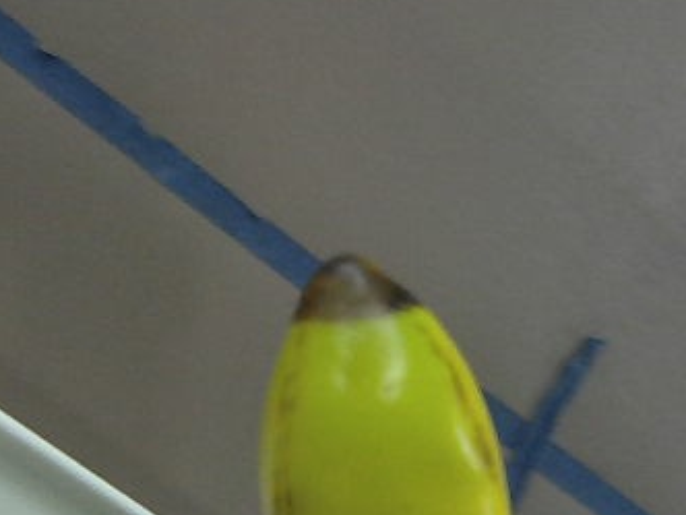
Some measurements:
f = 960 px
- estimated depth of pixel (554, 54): 29 cm.
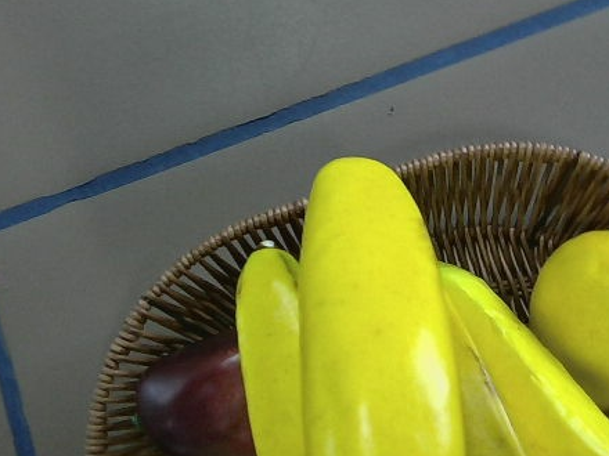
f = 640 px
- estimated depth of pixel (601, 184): 30 cm.
